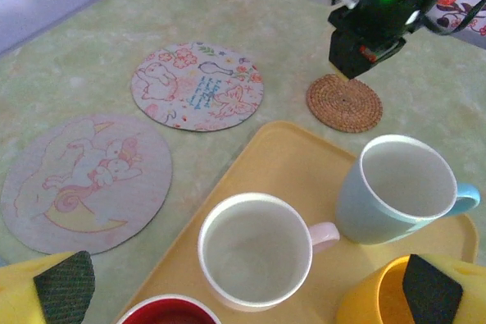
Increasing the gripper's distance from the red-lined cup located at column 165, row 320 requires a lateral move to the right.
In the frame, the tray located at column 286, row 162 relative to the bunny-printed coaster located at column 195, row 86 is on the right.
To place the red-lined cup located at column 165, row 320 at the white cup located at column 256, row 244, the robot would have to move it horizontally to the right in the image.
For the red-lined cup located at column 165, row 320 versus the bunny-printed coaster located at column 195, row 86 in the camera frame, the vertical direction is down.
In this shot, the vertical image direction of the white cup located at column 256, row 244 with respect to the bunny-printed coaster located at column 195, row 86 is down.
